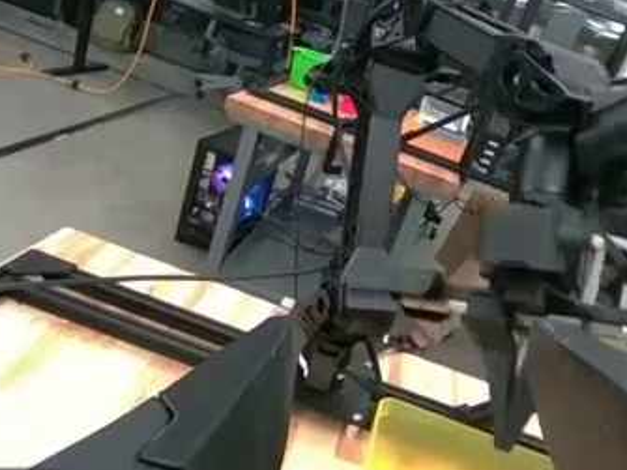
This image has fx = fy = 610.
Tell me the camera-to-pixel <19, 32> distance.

around 4.62 m

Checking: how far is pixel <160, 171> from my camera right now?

around 3.26 m

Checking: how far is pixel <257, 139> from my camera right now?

around 1.96 m

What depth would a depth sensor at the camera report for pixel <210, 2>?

around 4.06 m

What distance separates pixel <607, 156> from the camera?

around 0.34 m

